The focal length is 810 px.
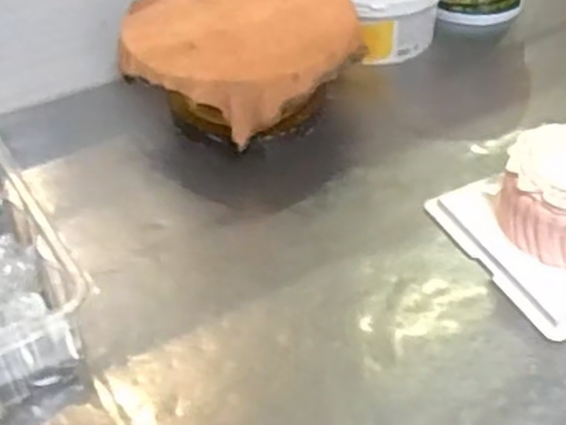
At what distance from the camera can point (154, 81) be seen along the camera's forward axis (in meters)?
0.947

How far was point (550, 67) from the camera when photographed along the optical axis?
1.129 metres

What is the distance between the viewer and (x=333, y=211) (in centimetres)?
93.2

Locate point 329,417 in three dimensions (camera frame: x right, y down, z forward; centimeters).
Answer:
(4.3, 18.6, 73.2)

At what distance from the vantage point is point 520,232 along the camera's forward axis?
0.832 m

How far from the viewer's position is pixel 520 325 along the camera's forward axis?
2.617 feet

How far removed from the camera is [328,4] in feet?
3.411

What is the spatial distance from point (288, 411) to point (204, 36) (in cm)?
47.8

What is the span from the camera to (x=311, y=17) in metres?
1.012

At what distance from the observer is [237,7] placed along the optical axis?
1.038 meters

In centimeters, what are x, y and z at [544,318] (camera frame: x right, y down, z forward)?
(26.2, 10.6, 79.3)

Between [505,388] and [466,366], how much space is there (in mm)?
41

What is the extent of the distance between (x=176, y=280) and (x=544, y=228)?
391 millimetres

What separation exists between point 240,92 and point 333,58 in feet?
0.398

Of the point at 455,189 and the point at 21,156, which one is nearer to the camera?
the point at 455,189

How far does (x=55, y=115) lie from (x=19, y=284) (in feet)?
1.344

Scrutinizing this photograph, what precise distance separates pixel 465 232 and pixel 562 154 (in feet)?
0.435

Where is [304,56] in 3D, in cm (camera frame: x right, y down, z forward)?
(2.7, -18.3, 94.9)

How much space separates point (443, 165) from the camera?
968 millimetres
